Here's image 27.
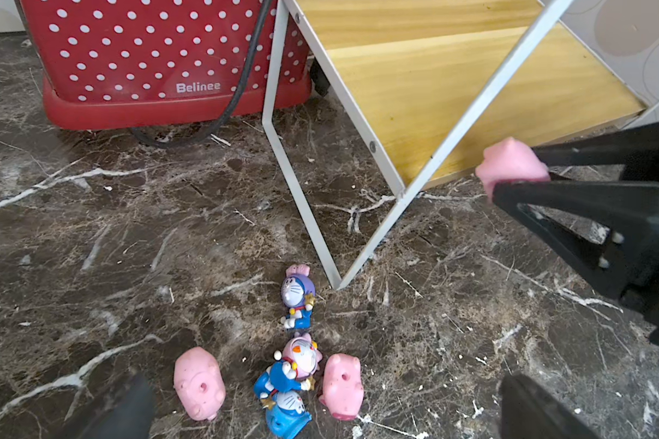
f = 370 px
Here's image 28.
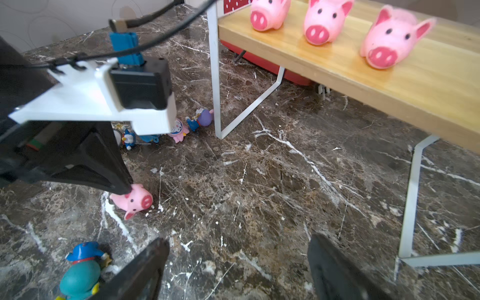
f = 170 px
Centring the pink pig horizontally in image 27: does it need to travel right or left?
Right
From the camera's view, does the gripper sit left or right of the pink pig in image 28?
Left
